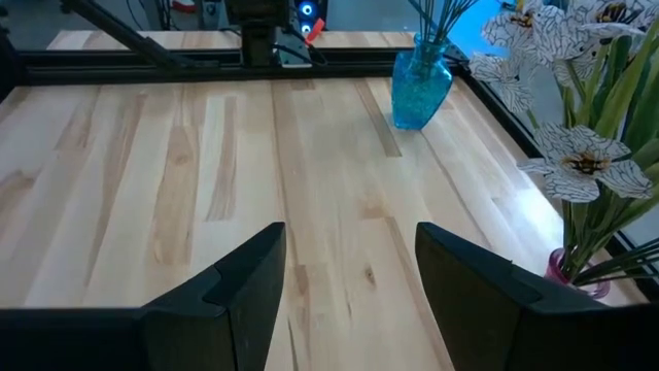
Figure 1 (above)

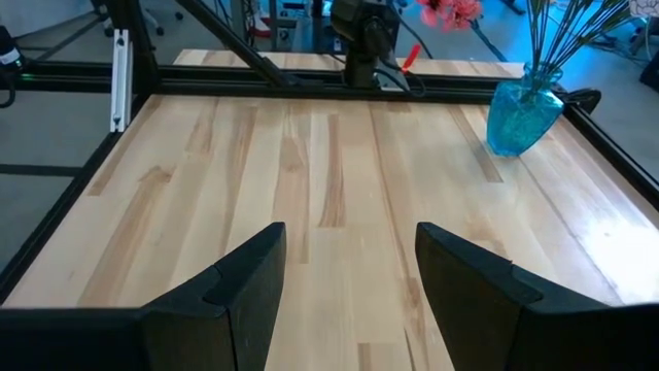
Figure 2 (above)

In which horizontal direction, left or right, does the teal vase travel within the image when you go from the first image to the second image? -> right
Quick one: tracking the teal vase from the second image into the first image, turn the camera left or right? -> left
